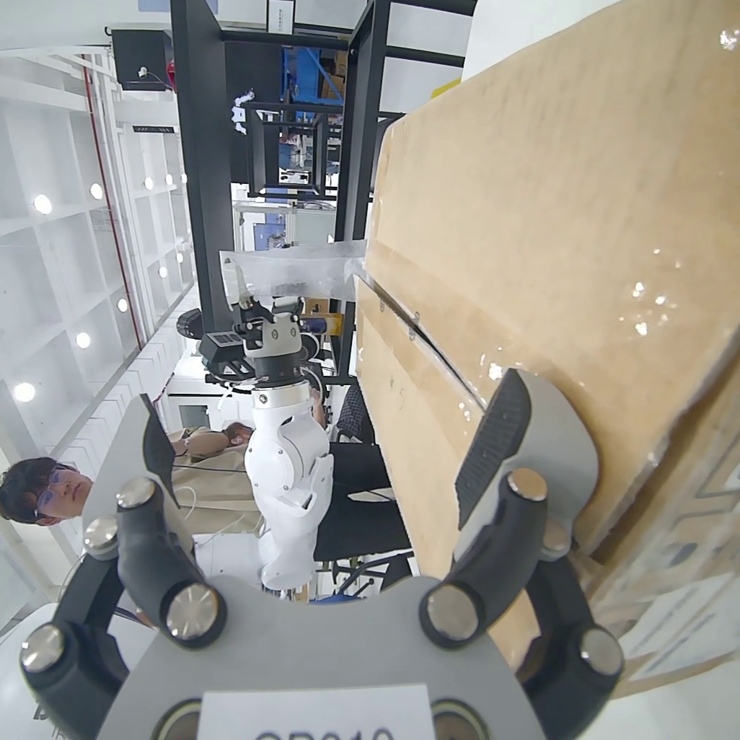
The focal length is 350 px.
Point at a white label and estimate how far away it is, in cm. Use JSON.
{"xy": [367, 712], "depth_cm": 4.5}
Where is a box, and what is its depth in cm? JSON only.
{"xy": [614, 239], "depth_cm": 7.6}
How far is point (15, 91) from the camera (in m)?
3.28
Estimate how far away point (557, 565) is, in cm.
7.5
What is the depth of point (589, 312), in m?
0.08
